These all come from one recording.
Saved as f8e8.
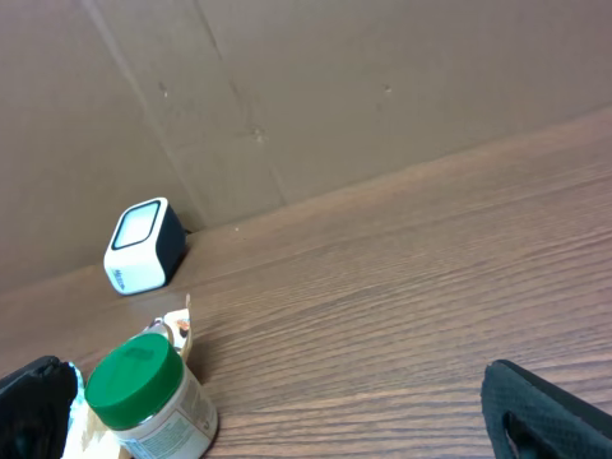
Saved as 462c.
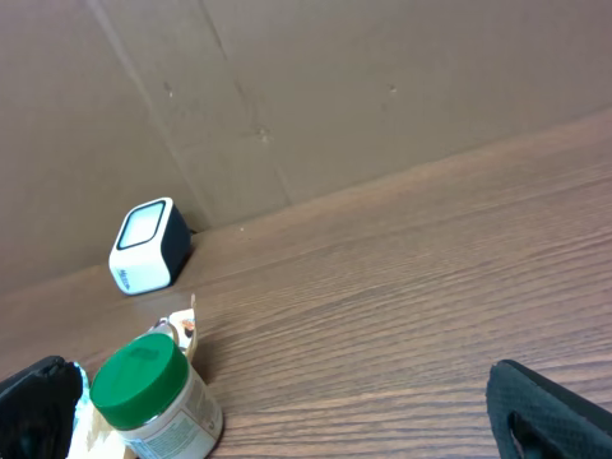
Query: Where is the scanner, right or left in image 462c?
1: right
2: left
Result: 2
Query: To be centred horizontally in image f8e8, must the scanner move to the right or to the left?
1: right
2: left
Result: 1
